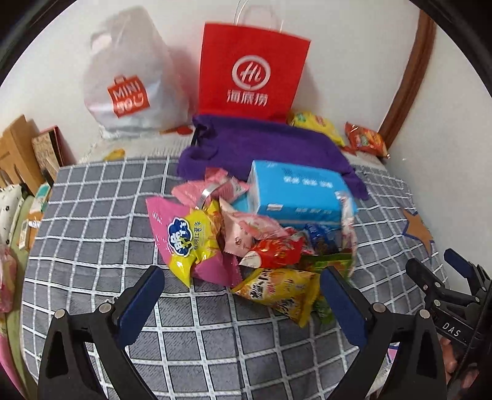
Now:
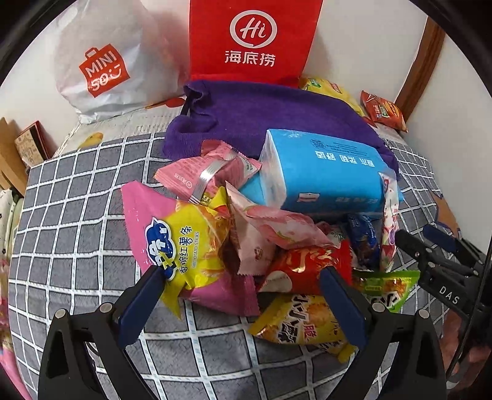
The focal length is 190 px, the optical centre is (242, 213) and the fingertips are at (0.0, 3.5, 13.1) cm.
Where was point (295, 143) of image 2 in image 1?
[270, 171]
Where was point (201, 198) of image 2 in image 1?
[202, 207]
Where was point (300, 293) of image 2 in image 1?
[267, 268]
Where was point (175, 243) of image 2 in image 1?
[191, 231]
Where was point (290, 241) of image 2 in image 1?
[260, 234]
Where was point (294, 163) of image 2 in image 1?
[266, 185]
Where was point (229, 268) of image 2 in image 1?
[220, 249]
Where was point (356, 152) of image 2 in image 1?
[318, 177]
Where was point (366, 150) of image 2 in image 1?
[328, 176]
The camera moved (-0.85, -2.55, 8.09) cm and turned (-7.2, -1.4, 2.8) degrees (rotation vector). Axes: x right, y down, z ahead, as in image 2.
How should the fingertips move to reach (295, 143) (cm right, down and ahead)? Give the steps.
Same point in image 1: (270, 171)
Lens distortion: too large to triangulate
Estimated depth ≈ 16.6 cm
Right of the camera ≈ 5.0 cm
Down from the camera ≈ -6.6 cm
Offset = (right, down, depth) - fingertips = (5.0, -6.6, 16.6) - (0.0, 3.5, 13.1) = (5.0, -10.1, 3.5) cm
Would the fingertips close on that exact spot? no
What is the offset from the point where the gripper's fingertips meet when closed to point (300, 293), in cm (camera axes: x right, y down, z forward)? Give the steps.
Same point in image 1: (267, 268)
Lens distortion: too large to triangulate
Estimated depth ≈ 12.3 cm
Right of the camera ≈ 4.2 cm
Down from the camera ≈ 5.7 cm
Offset = (right, down, depth) - fingertips = (4.2, 5.7, 12.3) - (0.0, 3.5, 13.1) = (4.2, 2.2, -0.8) cm
Would the fingertips close on that exact spot? no
